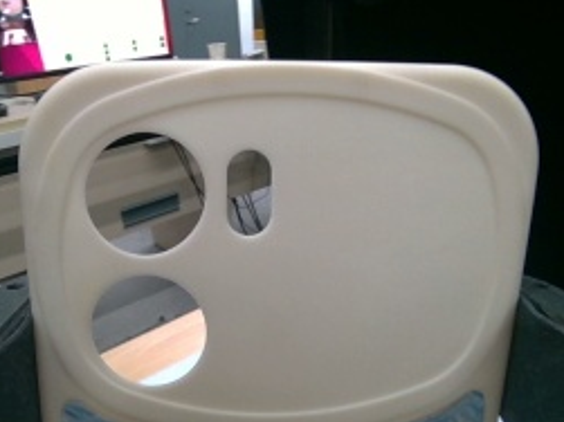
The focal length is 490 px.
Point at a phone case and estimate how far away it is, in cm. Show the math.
Location: (326, 265)
Edges: (32, 297), (515, 297)
Apparent span = 515 - 32 = 483 px
Actual span ≈ 8.0 cm
Distance = focal length * actual span / apparent span = 490 * 8.0 / 483 = 8.1 cm
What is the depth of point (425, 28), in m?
1.280
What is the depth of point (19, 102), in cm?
153.3
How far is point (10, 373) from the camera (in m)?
0.074
